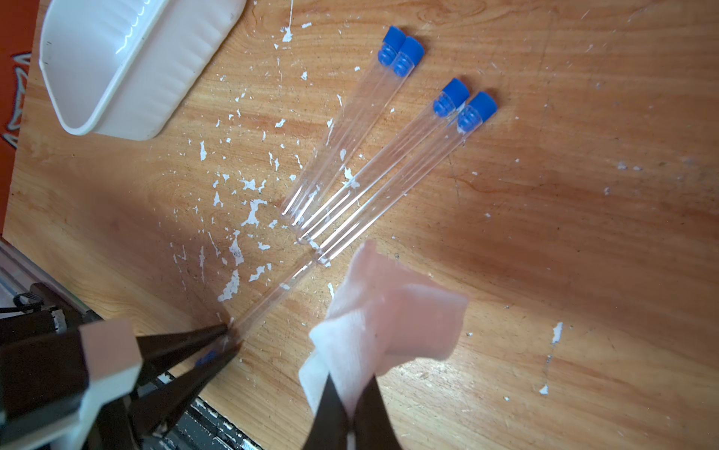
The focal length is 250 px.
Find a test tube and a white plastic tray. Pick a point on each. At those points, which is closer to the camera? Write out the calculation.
Test tube: at (438, 114), depth ≈ 18.0 cm
White plastic tray: at (118, 75), depth ≈ 22.2 cm
Depths: 18.0 < 22.2
Answer: test tube
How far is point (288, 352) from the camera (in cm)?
22.1
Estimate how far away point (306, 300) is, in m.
0.217
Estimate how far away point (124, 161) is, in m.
0.327
